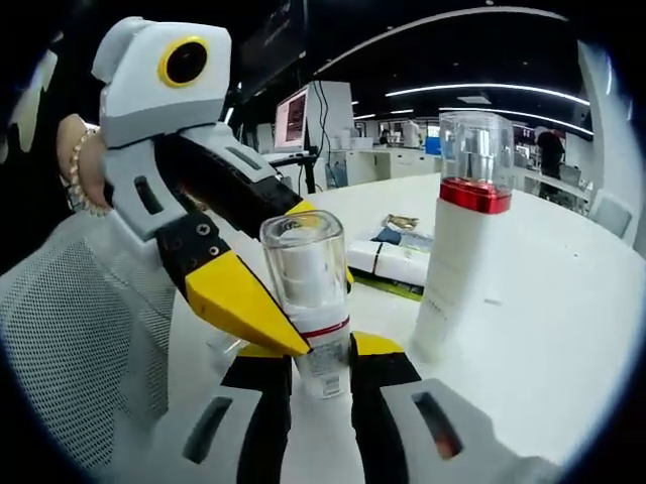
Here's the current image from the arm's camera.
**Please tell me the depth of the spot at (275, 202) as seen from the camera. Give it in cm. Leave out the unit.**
10.4

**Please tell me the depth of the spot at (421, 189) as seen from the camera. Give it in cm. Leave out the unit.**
63.9

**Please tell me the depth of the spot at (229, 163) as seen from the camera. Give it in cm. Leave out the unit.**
10.2

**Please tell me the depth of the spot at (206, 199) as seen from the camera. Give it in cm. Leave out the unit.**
11.4

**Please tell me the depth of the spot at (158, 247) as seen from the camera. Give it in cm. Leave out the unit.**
6.4

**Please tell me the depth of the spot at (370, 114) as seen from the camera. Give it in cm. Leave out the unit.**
489.0

